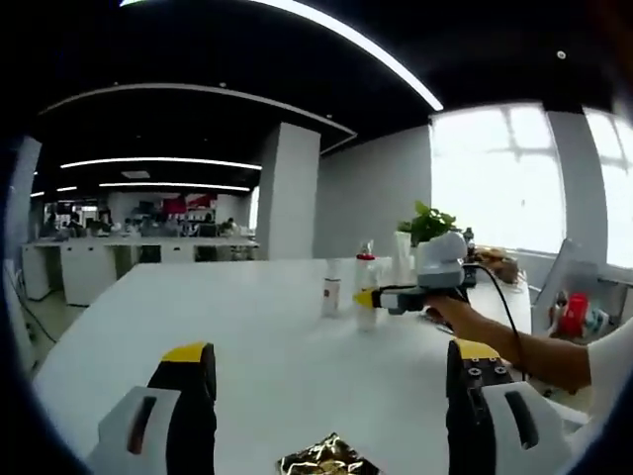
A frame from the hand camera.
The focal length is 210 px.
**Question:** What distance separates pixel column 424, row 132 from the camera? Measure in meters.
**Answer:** That's 2.272 m.

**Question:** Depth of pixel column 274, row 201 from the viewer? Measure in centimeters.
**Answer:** It's roughly 277.6 cm from the lens.

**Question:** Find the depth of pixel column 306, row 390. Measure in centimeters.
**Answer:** I'd estimate 20.5 cm.

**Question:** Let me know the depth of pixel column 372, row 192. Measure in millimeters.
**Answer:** About 3077 mm.

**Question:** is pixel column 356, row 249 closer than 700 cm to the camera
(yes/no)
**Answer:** yes

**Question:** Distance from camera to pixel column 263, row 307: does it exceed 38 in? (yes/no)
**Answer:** no

